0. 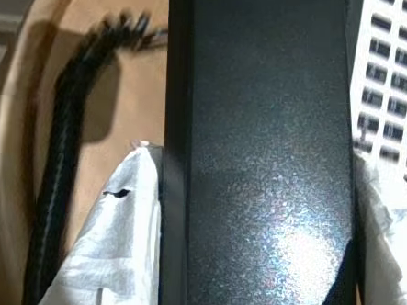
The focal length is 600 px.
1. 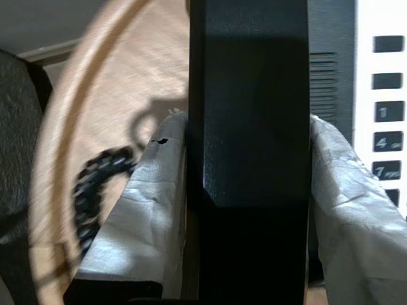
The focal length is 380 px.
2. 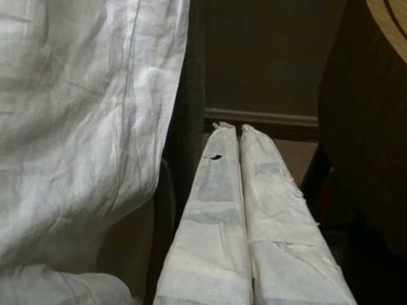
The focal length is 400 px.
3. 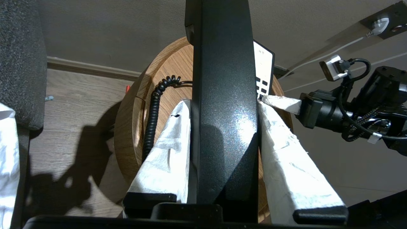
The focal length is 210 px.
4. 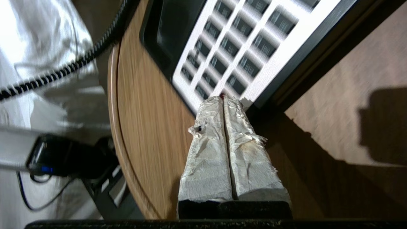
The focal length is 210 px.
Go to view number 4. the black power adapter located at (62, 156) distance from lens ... 17.3 in
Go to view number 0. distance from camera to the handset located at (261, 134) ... 4.0 in
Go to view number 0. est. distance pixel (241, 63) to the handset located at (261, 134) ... 0.5 in
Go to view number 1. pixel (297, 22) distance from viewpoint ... 4.0 in
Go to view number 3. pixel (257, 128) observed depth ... 3.9 in
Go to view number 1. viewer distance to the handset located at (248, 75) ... 3.9 in
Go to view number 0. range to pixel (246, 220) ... 3.8 in
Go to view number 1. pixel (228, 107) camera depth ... 3.9 in
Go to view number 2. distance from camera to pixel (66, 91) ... 9.0 in
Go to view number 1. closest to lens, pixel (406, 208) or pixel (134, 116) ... pixel (406, 208)
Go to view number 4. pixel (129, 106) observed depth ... 12.0 in
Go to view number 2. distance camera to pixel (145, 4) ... 10.8 in
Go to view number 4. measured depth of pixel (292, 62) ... 4.4 in
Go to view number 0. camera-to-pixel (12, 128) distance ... 11.2 in
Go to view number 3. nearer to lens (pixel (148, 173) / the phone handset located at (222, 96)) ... pixel (148, 173)
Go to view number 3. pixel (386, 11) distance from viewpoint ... 21.3 in
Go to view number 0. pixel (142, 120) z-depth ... 13.2 in
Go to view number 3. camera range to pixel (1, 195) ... 9.4 in
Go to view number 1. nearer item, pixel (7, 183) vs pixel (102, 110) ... pixel (102, 110)
